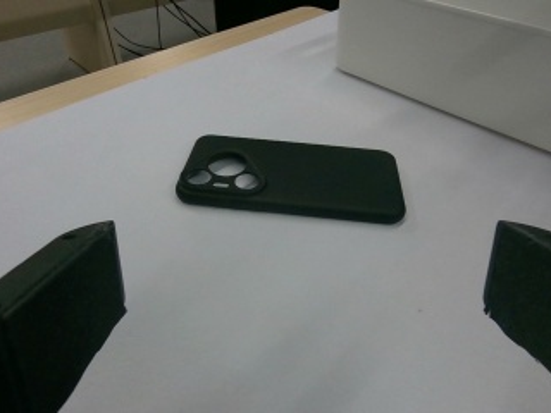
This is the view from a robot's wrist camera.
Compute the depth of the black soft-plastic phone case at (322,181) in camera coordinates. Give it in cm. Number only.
28.4
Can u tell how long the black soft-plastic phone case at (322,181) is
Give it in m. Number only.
0.164
